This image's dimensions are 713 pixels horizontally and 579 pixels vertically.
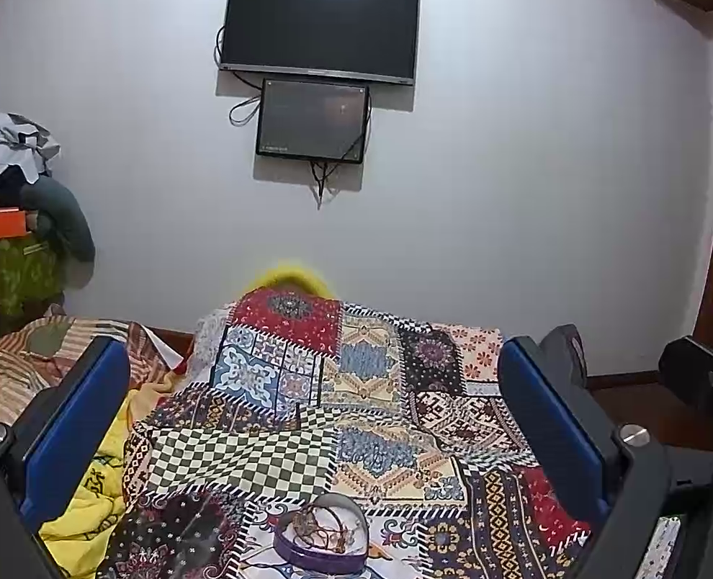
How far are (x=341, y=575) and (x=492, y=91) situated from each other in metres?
1.70

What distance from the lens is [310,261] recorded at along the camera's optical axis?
5.724ft

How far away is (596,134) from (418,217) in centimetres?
90.2

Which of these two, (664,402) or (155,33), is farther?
(664,402)

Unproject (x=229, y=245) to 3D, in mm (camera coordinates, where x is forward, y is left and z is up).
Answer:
(1706, 505, 170)

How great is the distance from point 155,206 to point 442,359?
1288 mm

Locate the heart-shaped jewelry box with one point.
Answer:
(322,536)

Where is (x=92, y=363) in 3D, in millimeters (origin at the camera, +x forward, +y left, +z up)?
(97, 66, -21)

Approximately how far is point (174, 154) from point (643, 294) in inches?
89.18

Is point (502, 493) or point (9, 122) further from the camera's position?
point (9, 122)

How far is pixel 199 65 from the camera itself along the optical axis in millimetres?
1489

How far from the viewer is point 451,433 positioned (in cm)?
80.4

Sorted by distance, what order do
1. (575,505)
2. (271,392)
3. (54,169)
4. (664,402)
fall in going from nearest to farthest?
(575,505) < (271,392) < (54,169) < (664,402)

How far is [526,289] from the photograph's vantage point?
1834 millimetres

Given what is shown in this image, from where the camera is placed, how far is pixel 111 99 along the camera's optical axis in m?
1.49

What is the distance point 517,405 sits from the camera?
0.381ft

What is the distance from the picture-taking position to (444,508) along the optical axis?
0.49 meters

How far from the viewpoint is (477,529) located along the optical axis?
478mm
